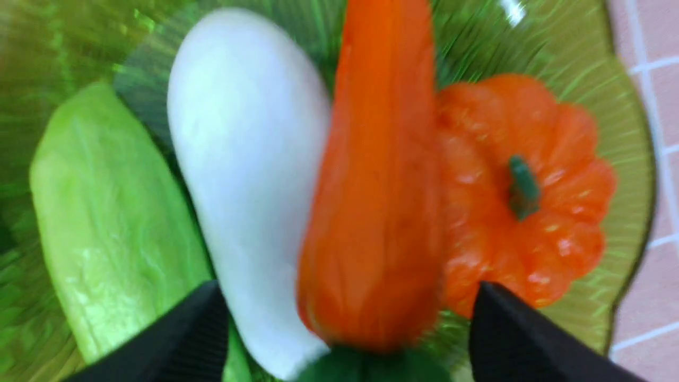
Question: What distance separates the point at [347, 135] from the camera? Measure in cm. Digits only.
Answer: 11

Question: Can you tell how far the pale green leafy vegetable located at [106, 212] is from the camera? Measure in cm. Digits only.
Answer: 13

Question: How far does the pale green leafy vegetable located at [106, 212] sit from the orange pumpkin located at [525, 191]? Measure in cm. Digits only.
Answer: 12

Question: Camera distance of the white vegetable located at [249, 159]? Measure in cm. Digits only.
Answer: 14

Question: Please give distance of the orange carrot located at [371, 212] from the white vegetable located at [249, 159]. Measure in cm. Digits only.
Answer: 5

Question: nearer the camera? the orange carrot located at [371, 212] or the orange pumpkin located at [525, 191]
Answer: orange carrot

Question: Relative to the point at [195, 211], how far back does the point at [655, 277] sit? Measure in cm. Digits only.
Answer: 8

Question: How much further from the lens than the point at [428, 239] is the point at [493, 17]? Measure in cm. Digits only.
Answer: 9

